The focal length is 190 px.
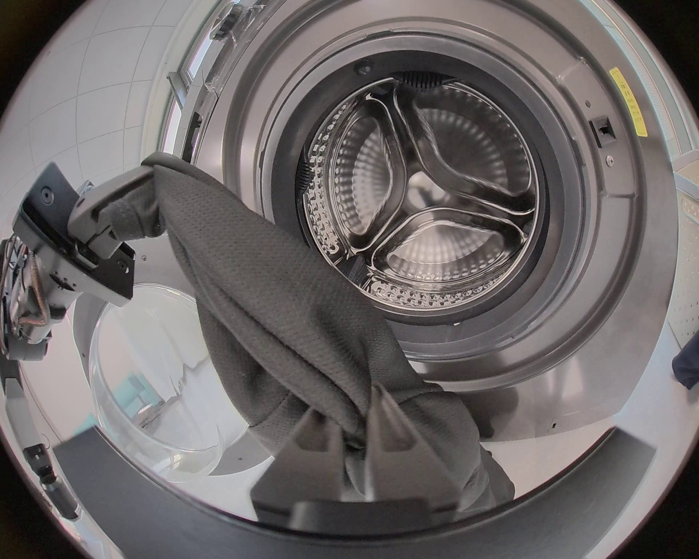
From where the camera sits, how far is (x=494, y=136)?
0.842 feet

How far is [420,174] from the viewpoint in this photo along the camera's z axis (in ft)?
1.161

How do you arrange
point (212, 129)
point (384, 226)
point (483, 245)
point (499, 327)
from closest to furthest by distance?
point (499, 327), point (212, 129), point (483, 245), point (384, 226)

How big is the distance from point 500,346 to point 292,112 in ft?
1.007

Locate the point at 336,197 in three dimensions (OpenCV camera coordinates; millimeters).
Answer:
(-37, -226, 498)

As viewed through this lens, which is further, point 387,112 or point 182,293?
point 387,112

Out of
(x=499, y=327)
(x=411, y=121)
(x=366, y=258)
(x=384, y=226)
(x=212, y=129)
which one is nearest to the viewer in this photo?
(x=499, y=327)

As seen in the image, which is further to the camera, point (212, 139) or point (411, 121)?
point (411, 121)

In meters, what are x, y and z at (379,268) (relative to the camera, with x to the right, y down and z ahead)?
(0.085, -0.031, 0.535)

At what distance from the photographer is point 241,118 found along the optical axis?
162 millimetres

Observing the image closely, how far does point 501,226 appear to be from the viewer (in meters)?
0.330

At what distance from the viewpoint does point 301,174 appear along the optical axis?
0.226m

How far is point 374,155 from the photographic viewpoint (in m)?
0.394

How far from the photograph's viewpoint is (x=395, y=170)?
1.221ft

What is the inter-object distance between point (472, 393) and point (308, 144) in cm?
38.1

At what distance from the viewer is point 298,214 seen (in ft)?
0.859

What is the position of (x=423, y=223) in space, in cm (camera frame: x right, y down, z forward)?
(17.1, -12.9, 41.3)

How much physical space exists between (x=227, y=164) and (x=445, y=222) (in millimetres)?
423

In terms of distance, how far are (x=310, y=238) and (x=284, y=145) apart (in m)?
0.147

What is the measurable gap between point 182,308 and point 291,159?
240 mm

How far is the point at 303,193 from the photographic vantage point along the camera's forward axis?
0.833 ft

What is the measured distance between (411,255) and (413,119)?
0.318m

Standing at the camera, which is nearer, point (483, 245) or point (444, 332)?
point (444, 332)
